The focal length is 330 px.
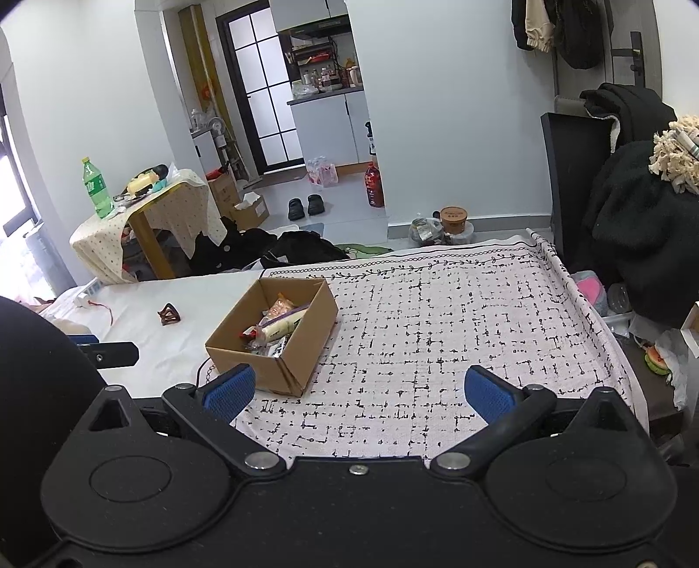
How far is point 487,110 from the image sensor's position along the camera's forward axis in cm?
127.2

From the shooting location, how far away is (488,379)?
0.105 m

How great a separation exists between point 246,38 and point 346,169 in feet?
5.927

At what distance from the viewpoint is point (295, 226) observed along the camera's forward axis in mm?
2064

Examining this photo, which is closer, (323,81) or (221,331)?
(221,331)

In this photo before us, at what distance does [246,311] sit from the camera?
1.956 ft

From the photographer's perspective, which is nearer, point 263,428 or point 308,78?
point 263,428

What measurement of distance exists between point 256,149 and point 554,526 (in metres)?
3.674

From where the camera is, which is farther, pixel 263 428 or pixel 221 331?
pixel 221 331

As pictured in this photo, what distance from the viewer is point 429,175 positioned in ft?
5.036

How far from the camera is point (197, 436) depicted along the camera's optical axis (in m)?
0.064

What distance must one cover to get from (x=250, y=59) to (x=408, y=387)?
3417 mm

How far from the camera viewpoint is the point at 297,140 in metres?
3.088

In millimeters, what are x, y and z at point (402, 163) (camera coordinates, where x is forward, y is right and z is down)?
(1527, 216, -617)

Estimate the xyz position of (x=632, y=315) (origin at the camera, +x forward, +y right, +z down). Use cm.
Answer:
(42.3, 48.2, 4.7)

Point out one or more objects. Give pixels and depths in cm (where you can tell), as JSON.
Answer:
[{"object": "green bottle", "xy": [96, 187], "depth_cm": 85.1}, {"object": "draped side table", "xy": [144, 210]}, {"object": "long cream-coloured pack", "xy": [282, 324], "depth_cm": 54.5}, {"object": "open cardboard box", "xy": [315, 323], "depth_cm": 53.7}, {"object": "small dark-red crumpled wrapper", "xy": [169, 315], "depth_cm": 75.7}, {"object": "black-and-white patterned cloth", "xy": [436, 332], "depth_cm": 54.9}]

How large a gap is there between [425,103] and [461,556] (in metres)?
1.589

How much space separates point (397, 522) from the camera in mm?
41
